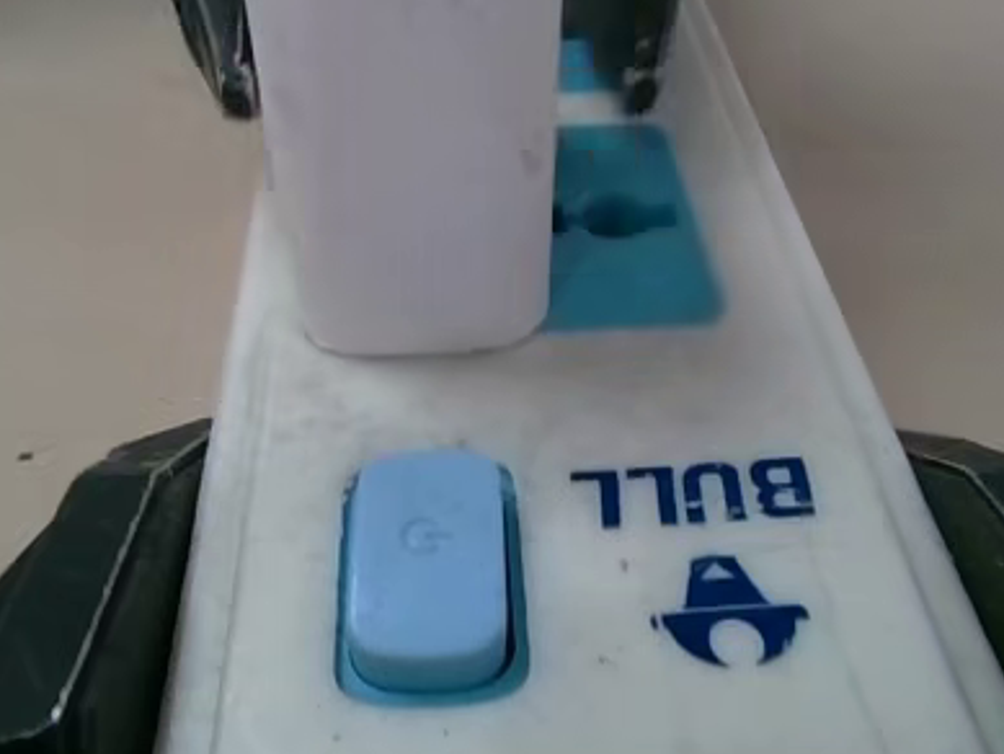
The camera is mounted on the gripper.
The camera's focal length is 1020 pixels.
> Calculate the distance from the white charger near (398, 47) to the switch near (427, 566). Use a full sentence.
The vector from the white charger near (398, 47) to the switch near (427, 566) has a length of 36 millimeters.
> What gripper opening do I need for the switch near (427, 566)? Tell me briefly.
Measured across, the switch near (427, 566) comes to 12 millimeters.
> How long is the switch near (427, 566)? Use a full sentence.
In real life, the switch near (427, 566) is about 18 millimeters long.
> What's the camera's distance to the white charger near (398, 47)? Use a full sentence.
Relative to the camera, the white charger near (398, 47) sits at a depth of 71 millimeters.
